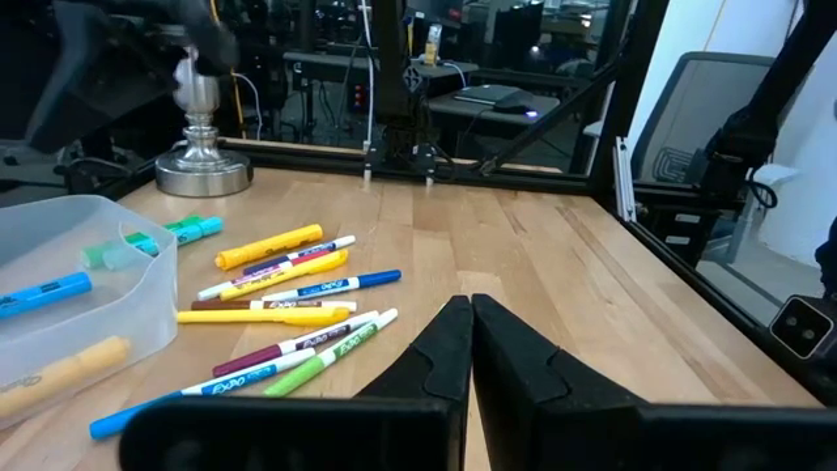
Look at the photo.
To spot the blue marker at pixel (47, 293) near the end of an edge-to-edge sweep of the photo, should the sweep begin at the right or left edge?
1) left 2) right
2) right
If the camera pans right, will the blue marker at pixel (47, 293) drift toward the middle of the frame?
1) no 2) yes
1) no
